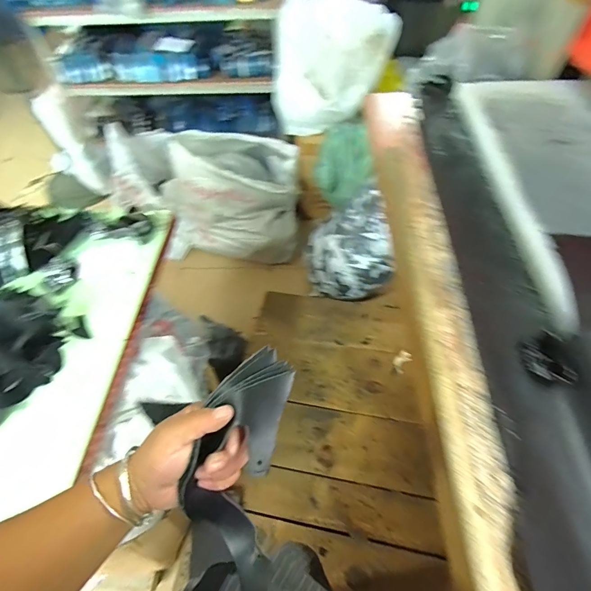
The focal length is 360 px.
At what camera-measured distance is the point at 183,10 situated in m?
1.47

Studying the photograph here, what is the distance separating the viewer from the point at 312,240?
175.6cm

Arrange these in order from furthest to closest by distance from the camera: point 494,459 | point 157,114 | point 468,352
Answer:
point 157,114 → point 468,352 → point 494,459

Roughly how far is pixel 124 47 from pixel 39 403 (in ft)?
5.17

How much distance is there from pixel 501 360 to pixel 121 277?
3.084 ft

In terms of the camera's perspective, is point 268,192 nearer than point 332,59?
No

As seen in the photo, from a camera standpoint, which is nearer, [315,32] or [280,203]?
[315,32]

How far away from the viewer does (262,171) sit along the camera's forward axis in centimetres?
178.3

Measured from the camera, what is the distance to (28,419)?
75.7 cm

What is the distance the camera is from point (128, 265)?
40.15 inches

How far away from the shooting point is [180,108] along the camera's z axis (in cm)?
185.5

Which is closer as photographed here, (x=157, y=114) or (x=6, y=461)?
(x=6, y=461)

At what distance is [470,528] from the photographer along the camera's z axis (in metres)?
0.38

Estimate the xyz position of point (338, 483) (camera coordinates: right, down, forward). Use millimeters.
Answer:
(148, 648, 1231)

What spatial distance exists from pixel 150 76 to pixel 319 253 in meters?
1.20

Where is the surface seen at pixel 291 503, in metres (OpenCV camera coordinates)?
(-0.013, 0.700, 1.202)

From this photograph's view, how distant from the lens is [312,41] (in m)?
1.39

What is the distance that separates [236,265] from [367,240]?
77.3cm

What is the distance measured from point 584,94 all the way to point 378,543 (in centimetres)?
133.5

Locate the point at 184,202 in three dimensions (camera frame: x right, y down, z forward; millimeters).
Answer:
(-557, -466, 1790)

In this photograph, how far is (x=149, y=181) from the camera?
200.3 centimetres

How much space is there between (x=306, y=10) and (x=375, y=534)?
1.85m

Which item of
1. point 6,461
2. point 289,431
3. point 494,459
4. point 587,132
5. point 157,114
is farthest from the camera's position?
point 157,114
